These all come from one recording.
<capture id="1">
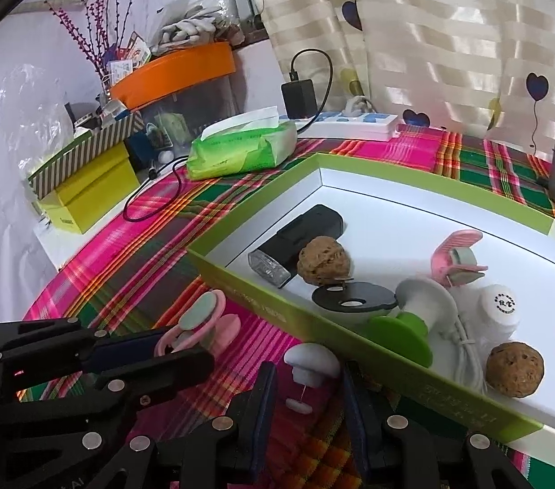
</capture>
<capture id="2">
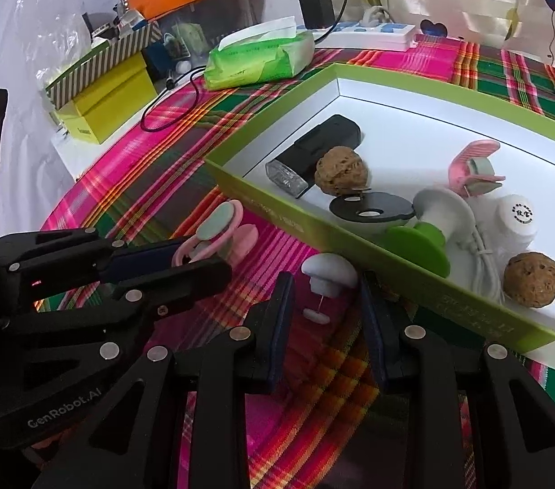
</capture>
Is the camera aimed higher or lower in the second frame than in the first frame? lower
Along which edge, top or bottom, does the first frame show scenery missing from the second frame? top
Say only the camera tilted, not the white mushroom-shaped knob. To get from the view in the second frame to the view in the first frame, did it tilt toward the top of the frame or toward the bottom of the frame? toward the top of the frame
